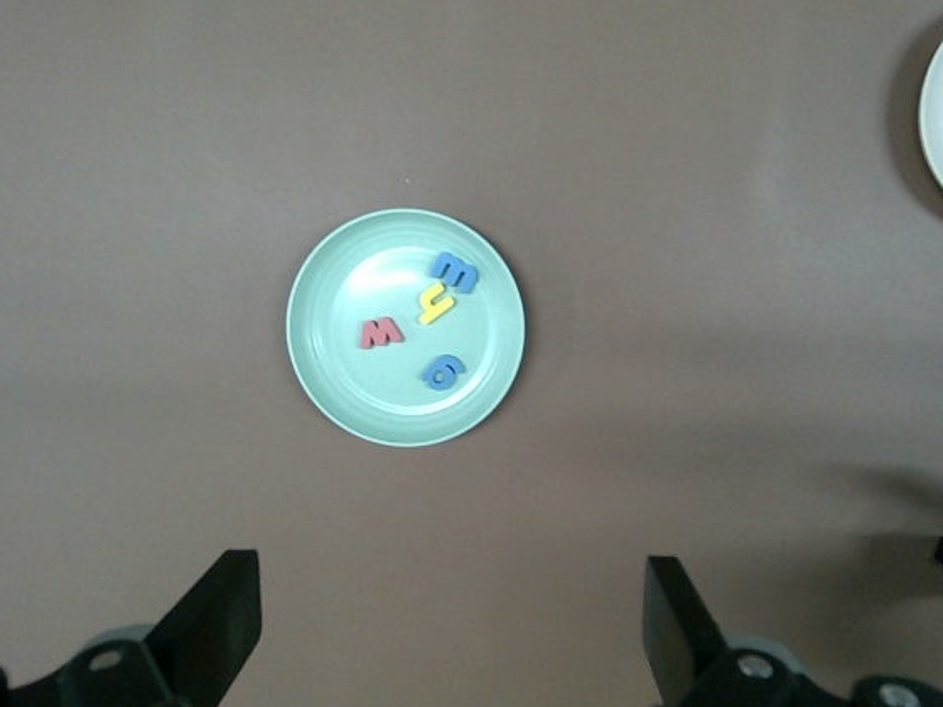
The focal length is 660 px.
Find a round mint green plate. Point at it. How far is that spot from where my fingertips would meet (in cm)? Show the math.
Where the fingertips would meet: at (453, 588), depth ≈ 16.4 cm
Round mint green plate: at (378, 380), depth ≈ 57.2 cm
Forward = object depth - fingertip depth = 57.2 - 16.4 = 40.8 cm
Right of the fingertips ≈ -9.1 cm
Down from the fingertips ≈ -2.8 cm
Total distance = √(forward² + right² + down²) = √(40.8² + (-9.1)² + (-2.8)²) = 41.9 cm
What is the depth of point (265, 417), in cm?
58.2
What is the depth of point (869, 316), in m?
0.565
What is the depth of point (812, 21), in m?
0.542
